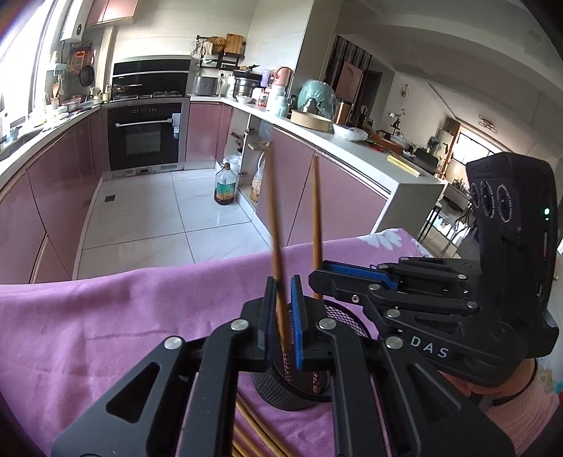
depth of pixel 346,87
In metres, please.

Looks like 2.884 metres.

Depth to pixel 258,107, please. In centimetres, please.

It's 143.0 centimetres away.

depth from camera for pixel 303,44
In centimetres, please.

About 116.9 centimetres from the camera.

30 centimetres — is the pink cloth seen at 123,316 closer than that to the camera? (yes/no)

Yes

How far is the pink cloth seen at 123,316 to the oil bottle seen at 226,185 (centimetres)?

It's about 150.8 centimetres.

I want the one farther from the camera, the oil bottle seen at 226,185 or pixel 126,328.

I'd go with the oil bottle seen at 226,185.

